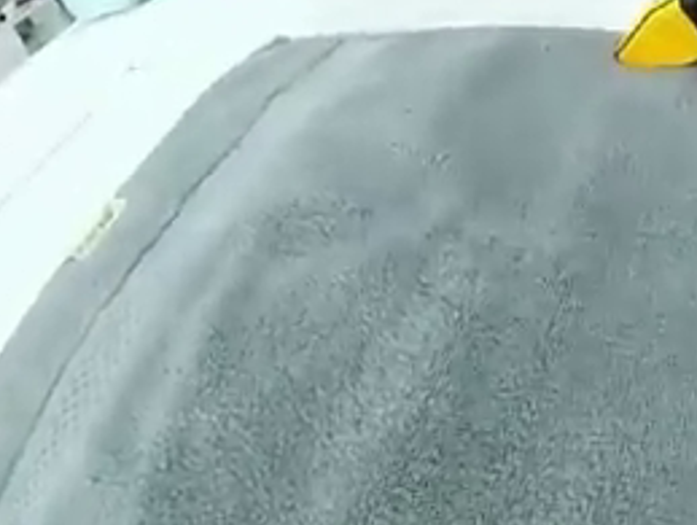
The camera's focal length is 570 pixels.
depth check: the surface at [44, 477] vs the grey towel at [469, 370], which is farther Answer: The surface at [44, 477].
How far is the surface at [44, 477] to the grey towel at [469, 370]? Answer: 0.155 m.
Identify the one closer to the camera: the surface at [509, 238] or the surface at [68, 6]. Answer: The surface at [509, 238].
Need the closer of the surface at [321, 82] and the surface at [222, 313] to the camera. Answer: The surface at [222, 313].
